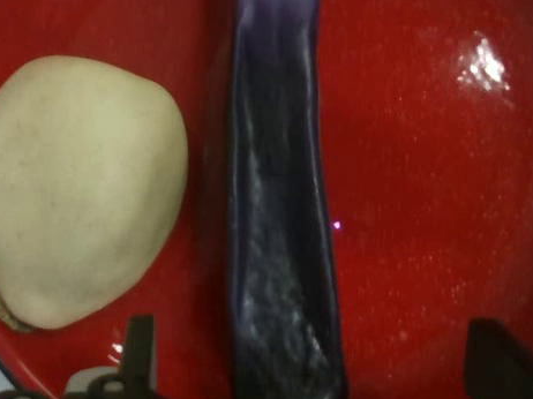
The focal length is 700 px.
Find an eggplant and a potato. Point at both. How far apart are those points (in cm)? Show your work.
Eggplant: pixel (283, 224), depth ≈ 21.8 cm
Potato: pixel (69, 239), depth ≈ 20.8 cm
Difference across the image ≈ 6.5 cm
Depth difference = 21.8 - 20.8 = 1.0 cm
Distance = √(difference across the image² + depth difference²) = √(6.5² + 1.0²) = 6.6 cm
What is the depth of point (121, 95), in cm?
20.9
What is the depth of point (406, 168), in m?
0.24
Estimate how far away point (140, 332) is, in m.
0.16
